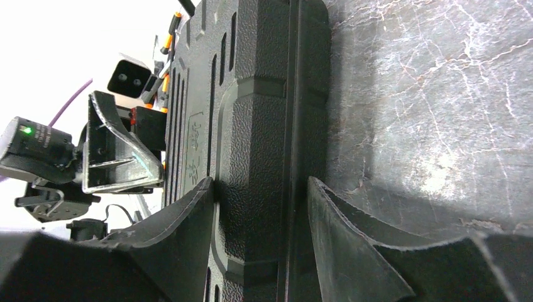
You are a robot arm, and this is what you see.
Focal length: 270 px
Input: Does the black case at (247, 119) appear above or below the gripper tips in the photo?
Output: above
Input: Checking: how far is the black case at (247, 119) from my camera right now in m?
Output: 0.136 m
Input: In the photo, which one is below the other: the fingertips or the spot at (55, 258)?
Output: the spot at (55, 258)
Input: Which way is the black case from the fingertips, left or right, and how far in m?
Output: 0.008 m to the left
